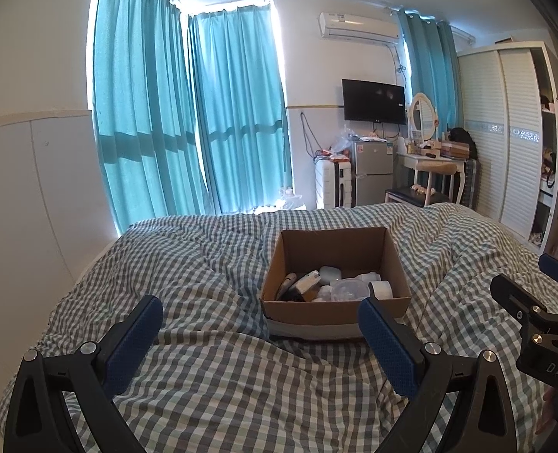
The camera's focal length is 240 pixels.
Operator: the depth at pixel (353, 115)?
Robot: Somewhere near 211.8 cm.
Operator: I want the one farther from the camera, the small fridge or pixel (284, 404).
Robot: The small fridge is the more distant one.
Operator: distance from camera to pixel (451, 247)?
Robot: Depth: 51.0 cm.
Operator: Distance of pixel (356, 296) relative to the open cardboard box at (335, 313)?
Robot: Roughly 5.2 cm.
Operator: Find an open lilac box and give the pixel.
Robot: This photo doesn't show any open lilac box.
